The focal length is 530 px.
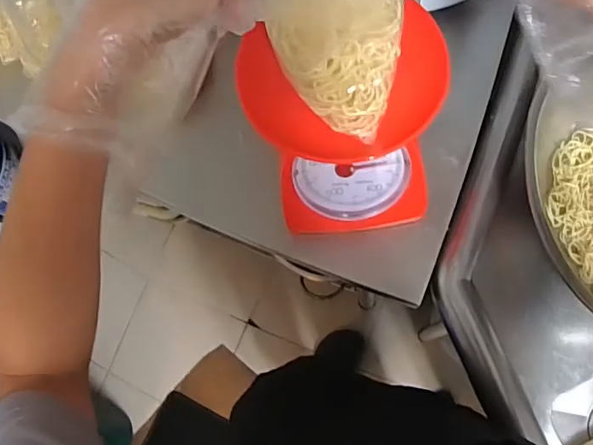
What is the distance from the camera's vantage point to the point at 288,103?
1.277 ft

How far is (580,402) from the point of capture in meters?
0.80

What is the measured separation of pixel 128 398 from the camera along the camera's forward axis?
53.24 inches

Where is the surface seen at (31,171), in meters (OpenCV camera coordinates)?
(-0.124, -0.020, 0.222)

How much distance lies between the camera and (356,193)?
1.632ft

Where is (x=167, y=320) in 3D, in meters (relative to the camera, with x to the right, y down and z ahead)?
(-0.351, 0.272, 1.387)

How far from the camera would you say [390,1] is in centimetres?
30.8

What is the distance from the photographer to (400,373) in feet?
4.20

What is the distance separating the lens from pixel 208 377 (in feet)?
4.42

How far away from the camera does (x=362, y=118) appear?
383 mm

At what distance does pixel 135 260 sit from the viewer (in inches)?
57.10
